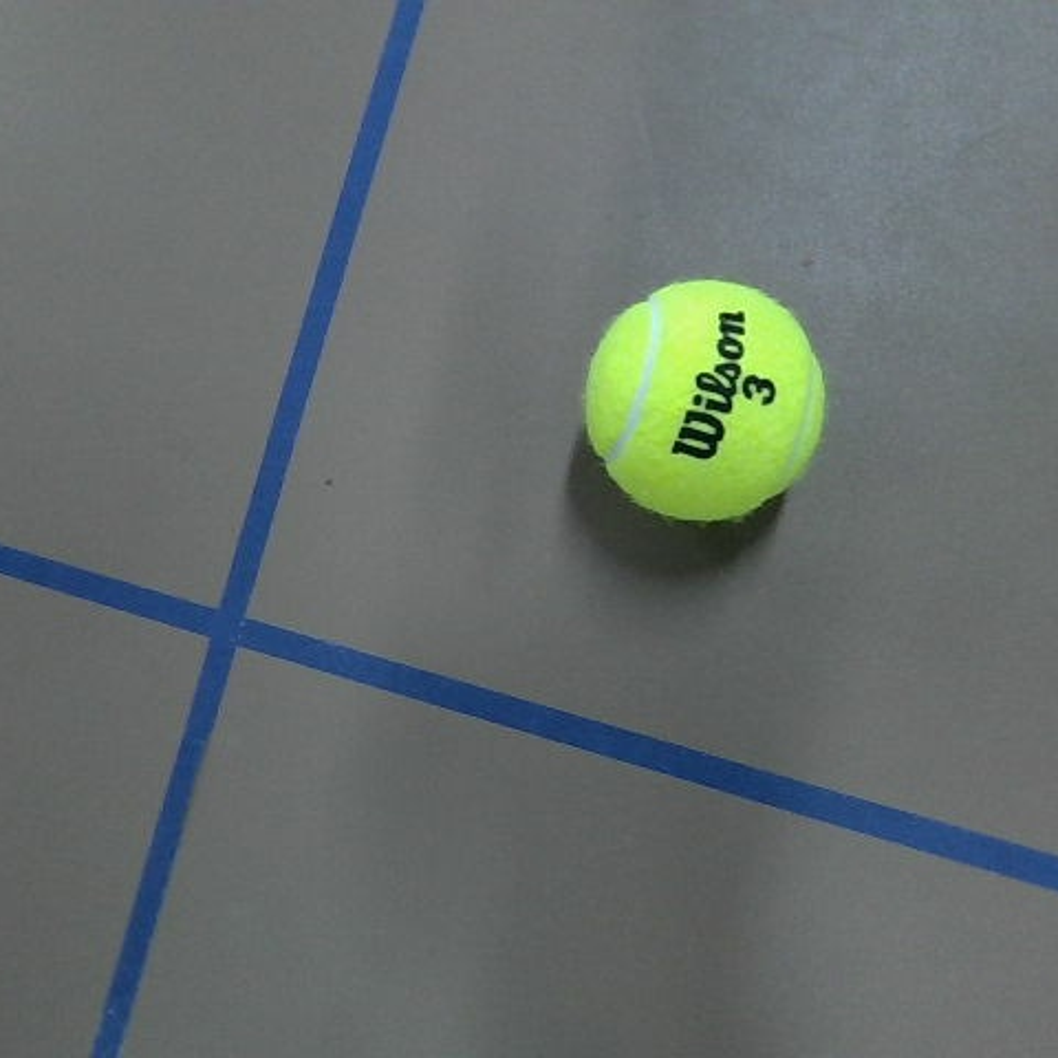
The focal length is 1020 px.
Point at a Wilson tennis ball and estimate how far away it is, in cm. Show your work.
Location: (704, 391)
Endpoints: (604, 462), (807, 337)
Size in the image = √((807 - 604)² + (462 - 337)²) = 238 px
Real size ≈ 6.5 cm
Depth = focal length · real size / size in the image = 1020 · 6.5 / 238 = 27.9 cm
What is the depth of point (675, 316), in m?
0.275
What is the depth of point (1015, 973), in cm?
30.2
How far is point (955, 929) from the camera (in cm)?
30.6
